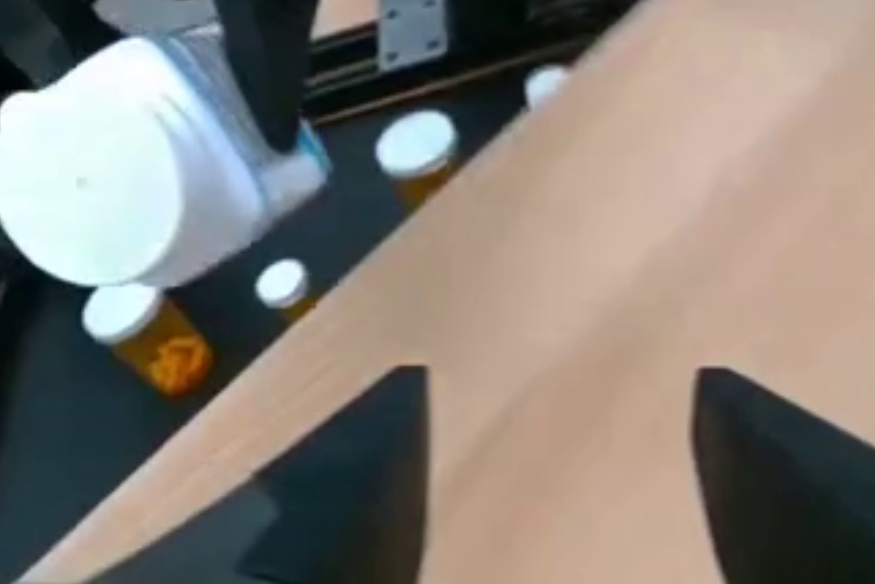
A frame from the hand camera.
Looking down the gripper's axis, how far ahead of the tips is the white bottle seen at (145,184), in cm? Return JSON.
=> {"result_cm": 9.5}
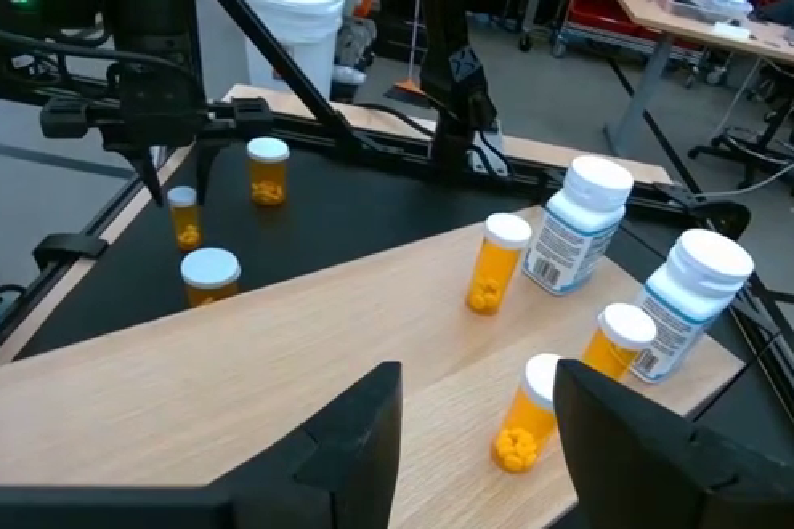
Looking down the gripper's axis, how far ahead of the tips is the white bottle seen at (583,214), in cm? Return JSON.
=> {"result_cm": 21.7}
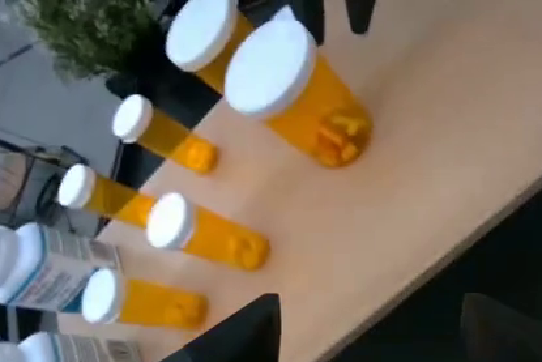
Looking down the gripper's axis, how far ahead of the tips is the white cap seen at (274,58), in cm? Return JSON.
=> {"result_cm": 9.8}
